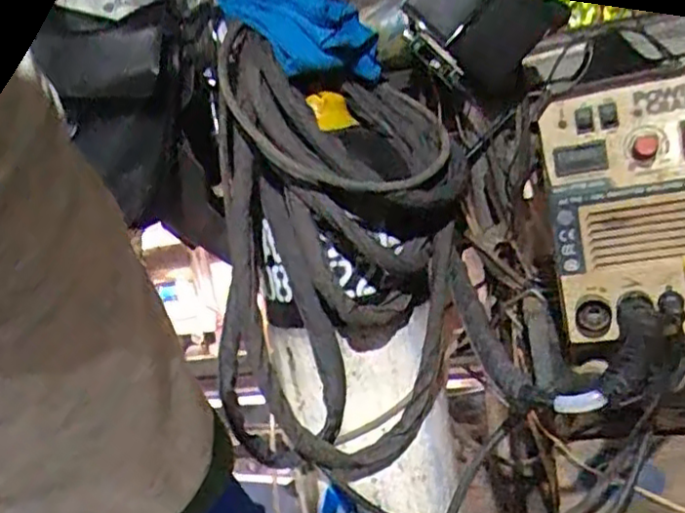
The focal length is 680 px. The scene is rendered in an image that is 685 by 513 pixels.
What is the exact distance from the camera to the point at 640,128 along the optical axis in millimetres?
654

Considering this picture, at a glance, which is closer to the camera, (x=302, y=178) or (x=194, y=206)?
(x=302, y=178)

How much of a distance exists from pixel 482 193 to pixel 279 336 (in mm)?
314

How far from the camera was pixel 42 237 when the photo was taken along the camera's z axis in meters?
0.239

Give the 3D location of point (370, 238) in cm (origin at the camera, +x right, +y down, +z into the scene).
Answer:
(2.9, -1.9, 72.2)

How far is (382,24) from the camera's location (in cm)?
89.6

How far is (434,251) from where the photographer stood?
763 millimetres

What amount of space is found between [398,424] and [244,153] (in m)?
0.363

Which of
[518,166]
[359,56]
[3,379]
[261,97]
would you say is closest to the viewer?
[3,379]

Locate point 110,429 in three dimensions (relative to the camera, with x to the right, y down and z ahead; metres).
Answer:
(-0.080, 0.060, 0.236)

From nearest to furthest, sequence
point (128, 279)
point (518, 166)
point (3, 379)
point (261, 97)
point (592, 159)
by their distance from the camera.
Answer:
point (3, 379) → point (128, 279) → point (592, 159) → point (261, 97) → point (518, 166)

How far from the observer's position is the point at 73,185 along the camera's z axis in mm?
258

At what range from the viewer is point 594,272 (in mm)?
623

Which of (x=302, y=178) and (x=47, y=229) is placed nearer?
(x=47, y=229)

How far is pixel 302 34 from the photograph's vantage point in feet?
2.262

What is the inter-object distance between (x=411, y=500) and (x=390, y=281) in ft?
0.885

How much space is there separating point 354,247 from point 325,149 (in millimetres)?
114

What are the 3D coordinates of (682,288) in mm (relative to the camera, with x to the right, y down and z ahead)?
(311, 29, 626)

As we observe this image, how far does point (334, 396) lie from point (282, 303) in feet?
0.398

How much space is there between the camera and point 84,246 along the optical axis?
25.2 cm

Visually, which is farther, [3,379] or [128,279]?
[128,279]

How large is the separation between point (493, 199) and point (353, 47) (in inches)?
10.22

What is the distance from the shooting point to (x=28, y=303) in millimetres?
232
